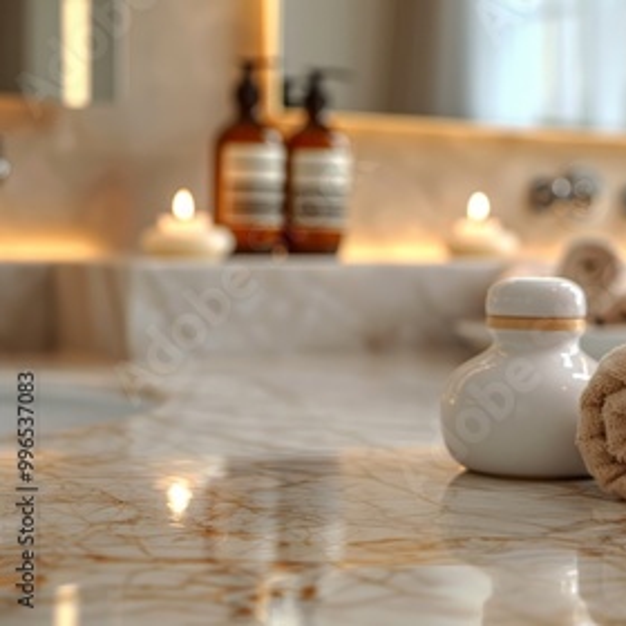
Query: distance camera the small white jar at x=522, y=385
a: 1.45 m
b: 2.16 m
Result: a
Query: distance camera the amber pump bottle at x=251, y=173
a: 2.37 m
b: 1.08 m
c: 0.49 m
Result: a
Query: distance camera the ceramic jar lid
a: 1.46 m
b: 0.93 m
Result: a
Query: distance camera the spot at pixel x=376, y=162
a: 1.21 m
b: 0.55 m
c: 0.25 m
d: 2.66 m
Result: d
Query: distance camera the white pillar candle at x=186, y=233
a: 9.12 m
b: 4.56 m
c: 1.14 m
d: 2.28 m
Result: d
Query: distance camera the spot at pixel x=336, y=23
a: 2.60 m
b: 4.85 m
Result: a
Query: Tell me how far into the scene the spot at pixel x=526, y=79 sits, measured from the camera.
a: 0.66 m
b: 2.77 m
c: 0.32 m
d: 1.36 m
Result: b
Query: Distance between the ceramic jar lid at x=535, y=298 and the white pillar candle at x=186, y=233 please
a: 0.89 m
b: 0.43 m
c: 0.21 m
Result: a
